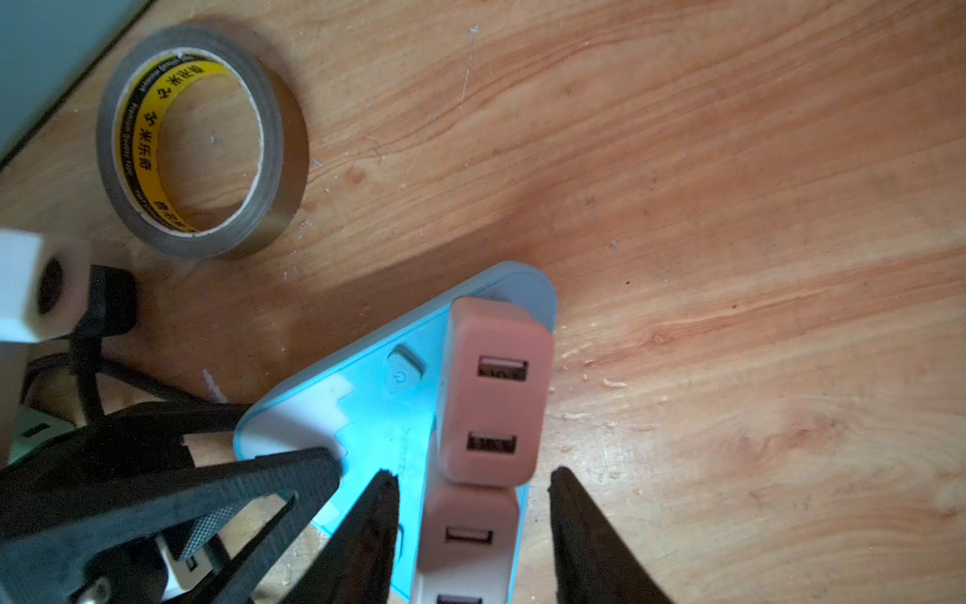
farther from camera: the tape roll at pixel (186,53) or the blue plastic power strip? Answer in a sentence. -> For the tape roll at pixel (186,53) versus the blue plastic power strip, the deeper object is the tape roll.
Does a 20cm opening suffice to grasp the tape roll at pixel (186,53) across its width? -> Yes.
